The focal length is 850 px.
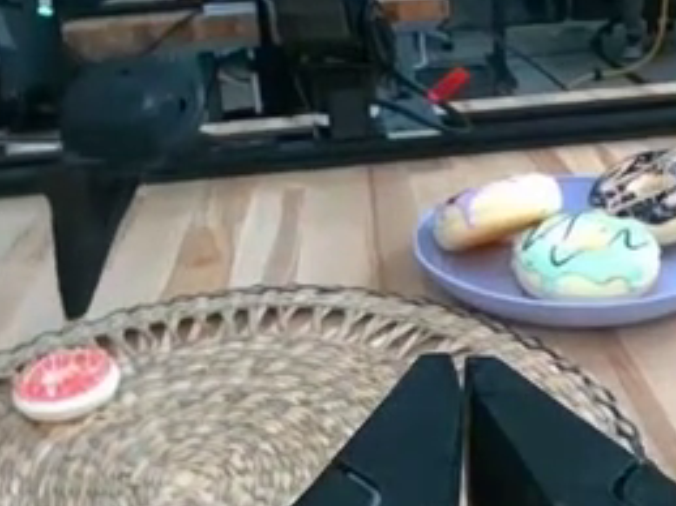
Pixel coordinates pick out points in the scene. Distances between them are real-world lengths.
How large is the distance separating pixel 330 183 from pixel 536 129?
196 millimetres

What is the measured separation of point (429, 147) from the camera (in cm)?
75.0

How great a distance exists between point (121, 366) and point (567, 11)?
380.7 centimetres

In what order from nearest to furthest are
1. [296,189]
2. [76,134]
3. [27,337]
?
[76,134] < [27,337] < [296,189]

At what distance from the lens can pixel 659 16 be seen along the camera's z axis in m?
3.861

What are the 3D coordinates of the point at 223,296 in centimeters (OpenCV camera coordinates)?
(-6.9, 2.6, 52.3)

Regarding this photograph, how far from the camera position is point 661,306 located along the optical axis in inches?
17.14

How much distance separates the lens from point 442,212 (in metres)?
0.541

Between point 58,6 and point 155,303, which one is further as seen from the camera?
point 155,303

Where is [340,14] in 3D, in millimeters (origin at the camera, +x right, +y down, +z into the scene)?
(3, -189, 675)

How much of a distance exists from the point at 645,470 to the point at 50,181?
1.078ft

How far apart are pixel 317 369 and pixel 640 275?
183 millimetres

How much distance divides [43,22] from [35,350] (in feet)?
0.637

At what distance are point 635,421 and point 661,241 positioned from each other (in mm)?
163

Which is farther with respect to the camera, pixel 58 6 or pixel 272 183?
pixel 272 183

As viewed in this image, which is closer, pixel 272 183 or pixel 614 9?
pixel 272 183

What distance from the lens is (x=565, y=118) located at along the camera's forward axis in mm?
772

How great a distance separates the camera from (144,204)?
71.3cm

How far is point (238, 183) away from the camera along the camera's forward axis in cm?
74.0

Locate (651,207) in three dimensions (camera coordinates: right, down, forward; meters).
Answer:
(0.190, -0.028, 0.504)

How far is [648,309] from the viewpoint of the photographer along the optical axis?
1.420 ft

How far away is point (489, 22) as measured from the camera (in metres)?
3.863

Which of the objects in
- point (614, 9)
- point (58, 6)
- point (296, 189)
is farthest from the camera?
point (614, 9)
